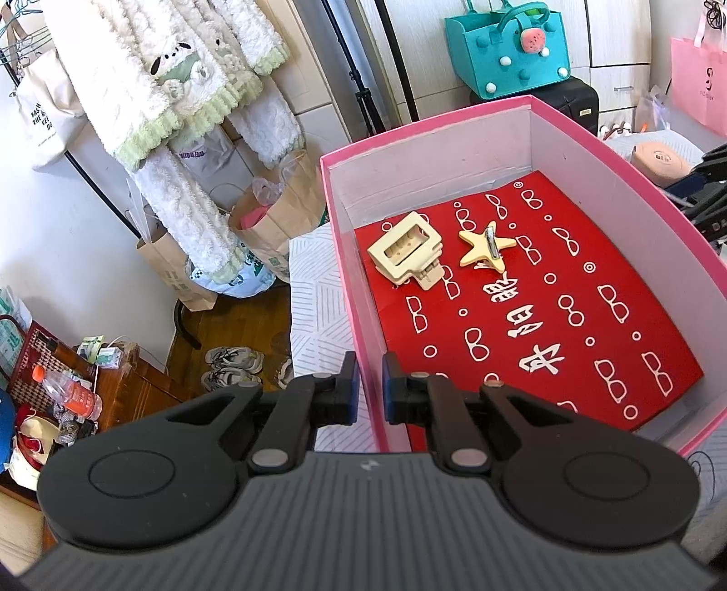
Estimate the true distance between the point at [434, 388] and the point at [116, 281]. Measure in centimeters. 123.1 cm
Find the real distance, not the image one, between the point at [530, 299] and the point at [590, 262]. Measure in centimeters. 6.1 cm
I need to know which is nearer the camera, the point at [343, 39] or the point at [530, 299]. the point at [530, 299]
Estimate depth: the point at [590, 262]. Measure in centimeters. 22.6 cm
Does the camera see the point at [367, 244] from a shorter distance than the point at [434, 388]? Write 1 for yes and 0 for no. 0
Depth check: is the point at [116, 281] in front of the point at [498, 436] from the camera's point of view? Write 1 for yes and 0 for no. 0
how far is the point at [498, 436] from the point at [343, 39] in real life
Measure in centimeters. 122.6 cm
